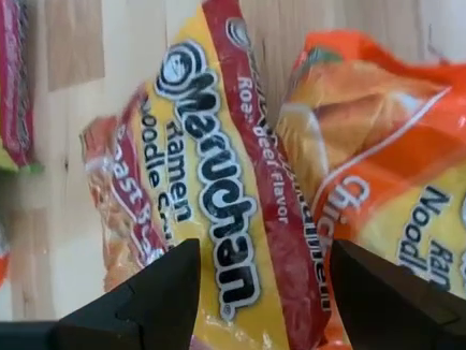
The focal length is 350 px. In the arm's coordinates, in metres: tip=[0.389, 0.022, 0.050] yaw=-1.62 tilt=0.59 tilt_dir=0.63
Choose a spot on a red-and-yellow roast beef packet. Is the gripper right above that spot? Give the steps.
Red-and-yellow roast beef packet: pixel (231, 184)
Going straight down, the gripper lands at: (268, 254)
Gap right in the image ≈ -0.009 m
Gap up in the image ≈ 0.022 m
Image right, in the arm's axes = (cos(yaw), sin(yaw)) = (cos(-1.62), sin(-1.62)) = (-0.049, -0.999)
Image up, in the arm's axes = (-sin(yaw), cos(yaw)) = (0.999, -0.049)
Move = gap right · image right + gap up · image up = -0.009 · (-0.049, -0.999) + 0.022 · (0.999, -0.049) = (0.022, 0.008) m
New position = tip + move = (0.389, 0.022) + (0.022, 0.008) = (0.411, 0.030) m
Length of the move = √(0.022² + 0.008²) = 0.023 m
Lined up (within 0.02 m)? 0.023 ≥ 0.02, so no
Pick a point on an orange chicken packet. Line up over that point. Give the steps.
Orange chicken packet: pixel (435, 184)
Going straight down, the gripper lands at: (268, 254)
Gap right in the image ≈ 0.049 m
Gap up in the image ≈ 0.021 m
Image right, in the arm's axes = (cos(yaw), sin(yaw)) = (cos(-1.62), sin(-1.62)) = (-0.049, -0.999)
Image up, in the arm's axes = (-sin(yaw), cos(yaw)) = (0.999, -0.049)
Move = gap right · image right + gap up · image up = 0.049 · (-0.049, -0.999) + 0.021 · (0.999, -0.049) = (0.019, -0.050) m
New position = tip + move = (0.389, 0.022) + (0.019, -0.050) = (0.408, -0.028) m
Length of the move = √(0.019² + (-0.050)²) = 0.053 m
Lined up before moving (within 0.02 m)? 0.053 ≥ 0.02, so no
